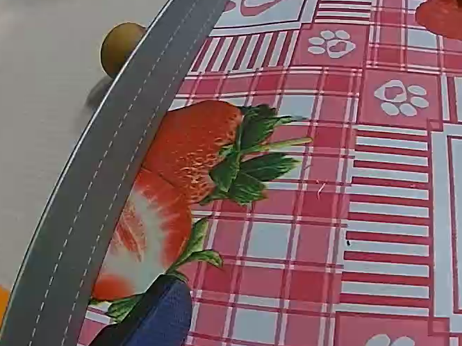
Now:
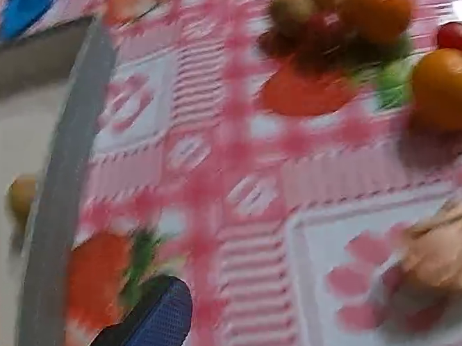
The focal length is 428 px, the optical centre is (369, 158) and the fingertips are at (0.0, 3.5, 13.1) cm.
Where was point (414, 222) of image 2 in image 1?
out of view
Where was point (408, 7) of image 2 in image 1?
out of view
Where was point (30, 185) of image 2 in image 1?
[135, 36]
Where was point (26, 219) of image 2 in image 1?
[118, 71]
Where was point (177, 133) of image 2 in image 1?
[321, 24]
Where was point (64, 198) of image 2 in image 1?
[171, 59]
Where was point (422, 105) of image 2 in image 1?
out of view
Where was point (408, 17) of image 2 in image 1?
out of view
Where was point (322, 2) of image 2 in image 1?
out of view
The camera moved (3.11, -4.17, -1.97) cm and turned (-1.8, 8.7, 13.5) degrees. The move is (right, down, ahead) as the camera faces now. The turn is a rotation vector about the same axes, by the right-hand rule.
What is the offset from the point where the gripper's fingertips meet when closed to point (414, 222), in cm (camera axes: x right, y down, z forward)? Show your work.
In image 1: out of view, so can't triangulate
Estimated depth ≈ 16.6 cm
Right of the camera = (x − centre x) × depth / focal length = (414 − 369) × 16.6 / 428 = 1.7 cm
Down from the camera = (y − centre y) × depth / focal length = (222 − 158) × 16.6 / 428 = 2.5 cm
From the fingertips = (right, down, depth) − fingertips = (1.7, 2.5, 16.6) − (0.0, 3.5, 13.1) = (1.7, -1.0, 3.5) cm
If I closed now, would that point be between the fingertips? no
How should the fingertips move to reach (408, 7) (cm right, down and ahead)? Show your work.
In image 1: out of view, so can't triangulate
Estimated depth ≈ 20.7 cm
Right of the camera ≈ 2.0 cm
Down from the camera ≈ -7.7 cm
From the fingertips = (right, down, depth) − fingertips = (2.0, -7.7, 20.7) − (0.0, 3.5, 13.1) = (2.0, -11.2, 7.6) cm
If I closed now, would that point be between the fingertips? no
